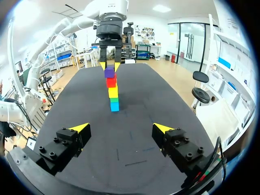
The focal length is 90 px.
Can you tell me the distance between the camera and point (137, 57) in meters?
3.982

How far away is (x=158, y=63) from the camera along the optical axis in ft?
11.842

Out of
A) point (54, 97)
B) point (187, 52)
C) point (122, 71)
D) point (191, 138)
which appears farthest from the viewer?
point (187, 52)

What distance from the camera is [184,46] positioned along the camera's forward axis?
9.991ft

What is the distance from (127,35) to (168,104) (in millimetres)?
2614

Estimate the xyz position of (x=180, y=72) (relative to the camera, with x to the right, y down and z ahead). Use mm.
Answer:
(2290, -911, 2848)

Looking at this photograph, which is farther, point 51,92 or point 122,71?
point 51,92

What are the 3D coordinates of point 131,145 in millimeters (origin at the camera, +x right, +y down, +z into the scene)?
(20, 146, 212)

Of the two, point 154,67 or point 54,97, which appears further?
point 154,67

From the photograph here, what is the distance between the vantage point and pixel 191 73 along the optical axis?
2.863 metres

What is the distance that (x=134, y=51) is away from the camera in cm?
365.0

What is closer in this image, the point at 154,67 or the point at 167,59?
the point at 154,67

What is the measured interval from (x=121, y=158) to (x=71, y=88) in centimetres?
48.8

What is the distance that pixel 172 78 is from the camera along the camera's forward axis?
90.80 inches

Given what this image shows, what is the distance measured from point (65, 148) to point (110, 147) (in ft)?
0.638

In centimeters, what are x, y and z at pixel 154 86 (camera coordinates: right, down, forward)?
(17.1, -4.7, 46.5)

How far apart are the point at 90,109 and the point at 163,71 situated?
3.009 m

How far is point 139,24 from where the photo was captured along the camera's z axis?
3331mm

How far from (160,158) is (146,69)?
66.3 centimetres

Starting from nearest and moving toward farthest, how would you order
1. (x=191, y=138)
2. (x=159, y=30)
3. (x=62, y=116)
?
(x=191, y=138) → (x=62, y=116) → (x=159, y=30)

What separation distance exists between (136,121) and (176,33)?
5261 mm

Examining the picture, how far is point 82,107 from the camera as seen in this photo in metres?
0.336

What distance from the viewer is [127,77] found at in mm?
554
